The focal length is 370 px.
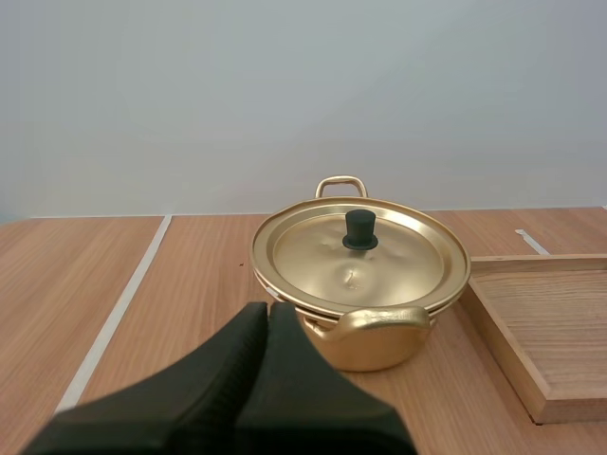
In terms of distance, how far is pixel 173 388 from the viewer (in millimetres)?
66

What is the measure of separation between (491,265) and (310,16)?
320 mm

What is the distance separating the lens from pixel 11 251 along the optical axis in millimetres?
435

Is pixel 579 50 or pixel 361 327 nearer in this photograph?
pixel 361 327

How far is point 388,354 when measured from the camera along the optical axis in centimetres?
24.5

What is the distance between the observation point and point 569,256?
1.231ft

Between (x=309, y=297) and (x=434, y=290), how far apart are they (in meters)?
0.09

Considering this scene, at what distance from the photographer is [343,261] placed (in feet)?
0.91

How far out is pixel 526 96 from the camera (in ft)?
1.48

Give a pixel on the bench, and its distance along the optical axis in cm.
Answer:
(94, 285), 37.6 cm

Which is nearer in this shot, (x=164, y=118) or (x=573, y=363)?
(x=573, y=363)

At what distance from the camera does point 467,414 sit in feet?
0.81

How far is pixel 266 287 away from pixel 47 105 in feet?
1.18

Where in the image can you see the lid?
(313, 256)

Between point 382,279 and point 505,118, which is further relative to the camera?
point 505,118

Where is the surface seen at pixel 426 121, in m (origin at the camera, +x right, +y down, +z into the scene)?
(0.146, -0.124, 0.456)

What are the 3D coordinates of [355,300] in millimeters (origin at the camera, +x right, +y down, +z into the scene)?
(31, 51, 244)

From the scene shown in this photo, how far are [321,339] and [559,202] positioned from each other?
465 millimetres

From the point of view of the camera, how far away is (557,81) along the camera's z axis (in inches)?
17.46

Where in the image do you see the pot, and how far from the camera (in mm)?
(365, 345), 226 mm
